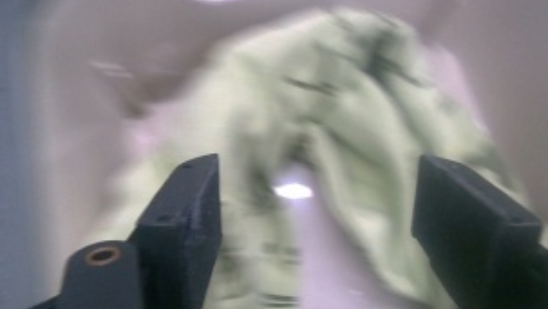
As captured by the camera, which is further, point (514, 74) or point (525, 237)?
point (514, 74)

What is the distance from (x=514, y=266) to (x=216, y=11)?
14.4 cm

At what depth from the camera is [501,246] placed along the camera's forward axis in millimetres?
72

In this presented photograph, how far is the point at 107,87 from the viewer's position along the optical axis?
0.174 m

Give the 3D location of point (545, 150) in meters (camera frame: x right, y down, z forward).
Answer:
(0.112, -0.001, 0.159)

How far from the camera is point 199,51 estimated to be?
0.186 metres

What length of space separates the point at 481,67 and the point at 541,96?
35 mm

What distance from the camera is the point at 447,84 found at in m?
0.203

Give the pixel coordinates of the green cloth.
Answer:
(330, 143)

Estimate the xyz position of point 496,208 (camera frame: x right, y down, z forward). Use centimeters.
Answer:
(4.3, 1.1, 7.5)

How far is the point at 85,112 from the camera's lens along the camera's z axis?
15.8cm

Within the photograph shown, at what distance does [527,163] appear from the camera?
170mm

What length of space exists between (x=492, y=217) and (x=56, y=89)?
5.57 inches

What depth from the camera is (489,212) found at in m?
0.076

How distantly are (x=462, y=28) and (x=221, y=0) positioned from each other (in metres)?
0.114

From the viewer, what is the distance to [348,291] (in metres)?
0.178

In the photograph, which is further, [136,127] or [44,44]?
[136,127]
